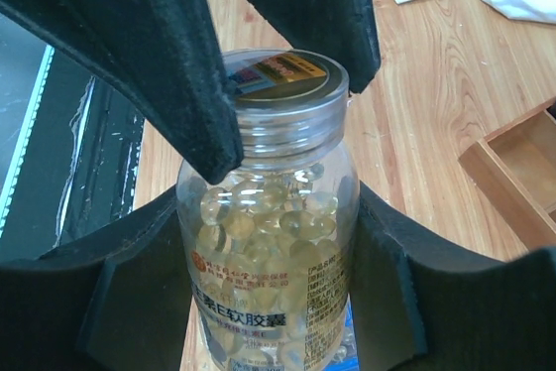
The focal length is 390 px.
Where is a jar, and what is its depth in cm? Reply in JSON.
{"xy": [268, 233], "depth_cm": 8.7}
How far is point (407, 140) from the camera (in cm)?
42.7
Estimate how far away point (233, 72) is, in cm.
9.3
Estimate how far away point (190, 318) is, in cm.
33.5
